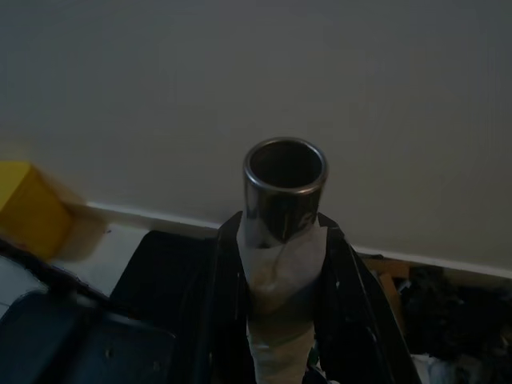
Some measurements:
Input: For my lab report, what is the width of the metal tube (inches)? Tell me briefly.
Output: Around 0.6 in, I'd say.
Input: What would the metal tube measure tip to tip (inches)? Answer in a sentence.
Output: It comes to about 0.9 in.
Input: Checking: how far is the metal tube from my camera right now (inches)? Tell me briefly.
Output: 2.8 in.
